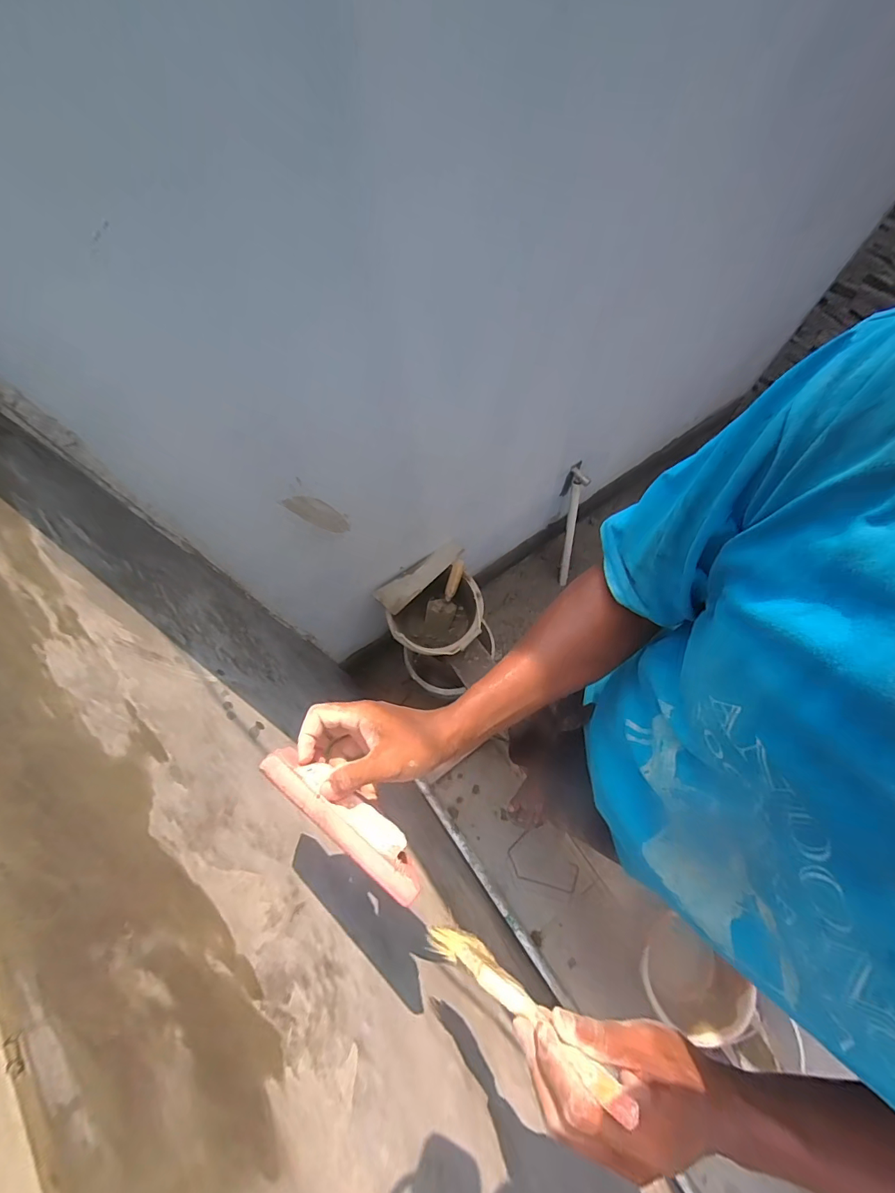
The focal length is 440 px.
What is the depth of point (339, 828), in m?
0.342
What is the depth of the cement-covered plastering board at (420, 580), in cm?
129.7
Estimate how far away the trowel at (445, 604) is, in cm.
132.9
